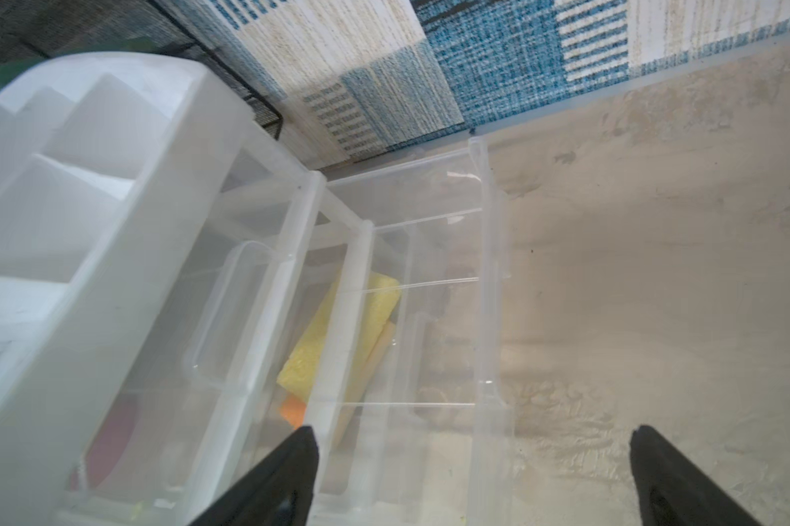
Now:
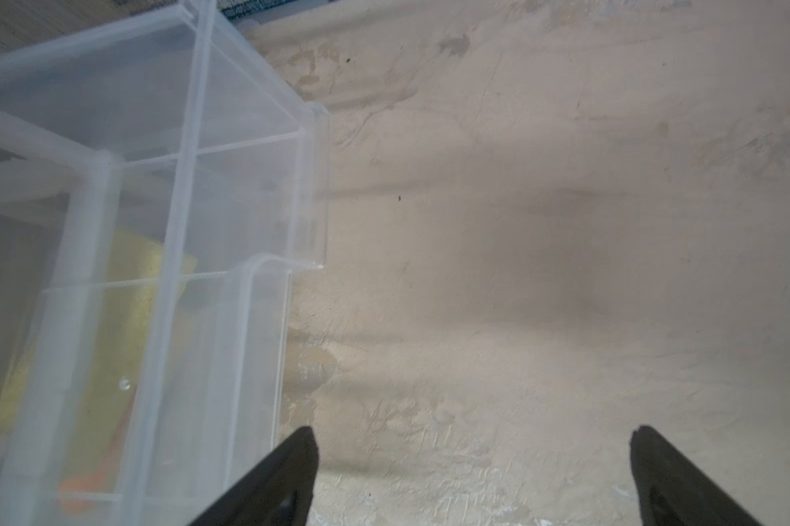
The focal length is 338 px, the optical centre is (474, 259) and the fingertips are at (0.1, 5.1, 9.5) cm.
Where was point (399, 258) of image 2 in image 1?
[534, 288]
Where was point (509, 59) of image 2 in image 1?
[604, 164]
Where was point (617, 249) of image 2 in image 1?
[692, 279]
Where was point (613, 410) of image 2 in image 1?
[705, 388]
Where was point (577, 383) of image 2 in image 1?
[674, 369]
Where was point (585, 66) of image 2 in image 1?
[659, 166]
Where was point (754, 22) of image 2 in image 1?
[778, 135]
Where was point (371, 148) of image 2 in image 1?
[510, 221]
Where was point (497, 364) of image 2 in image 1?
[611, 357]
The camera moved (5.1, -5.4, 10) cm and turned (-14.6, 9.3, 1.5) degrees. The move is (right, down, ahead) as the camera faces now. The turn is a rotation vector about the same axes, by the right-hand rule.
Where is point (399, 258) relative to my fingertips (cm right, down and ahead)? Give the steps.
Same point in image 1: (534, 288)
Lens distortion: small
With the camera's turn undone = (534, 288) rotated by (14.6, -9.3, -1.5) degrees = (478, 200)
Parallax in x = 478 - 399 = 79 px
Pixels from centre = 478 - 474 = 4 px
Depth = (focal length * move right - pixels from centre * move ahead) / parallax = (338 * 5.1 - 4 * 10) / 79 = (1723.8 - 40) / 79 = 1683.8 / 79 = 21.3 cm
Right of the camera = (x - centre x) * depth / focal length = (399 - 474) * 21.3 / 338 = -4.7 cm
Down from the camera = (y - centre y) * depth / focal length = (258 - 259) * 21.3 / 338 = -0.1 cm
Offset = (right, down, depth) - fingertips = (-4.7, -0.1, 21.3) - (0.1, 5.1, 9.5) = (-4.8, -5.2, 11.8) cm
Between the fingers? no
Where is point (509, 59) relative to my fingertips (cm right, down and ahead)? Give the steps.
Same point in image 1: (604, 164)
Lens distortion: small
With the camera's turn undone = (604, 164) rotated by (14.6, -9.3, -1.5) degrees = (551, 66)
Parallax in x = 551 - 509 = 42 px
Pixels from centre = 551 - 474 = 77 px
Depth = (focal length * move right - pixels from centre * move ahead) / parallax = (338 * 5.1 - 77 * 10) / 42 = (1723.8 - 770) / 42 = 953.8 / 42 = 22.7 cm
Right of the camera ≈ 2.4 cm
Down from the camera ≈ -12.6 cm
Offset = (right, down, depth) - fingertips = (2.4, -12.6, 22.7) - (0.1, 5.1, 9.5) = (2.3, -17.7, 13.2) cm
Between the fingers? no
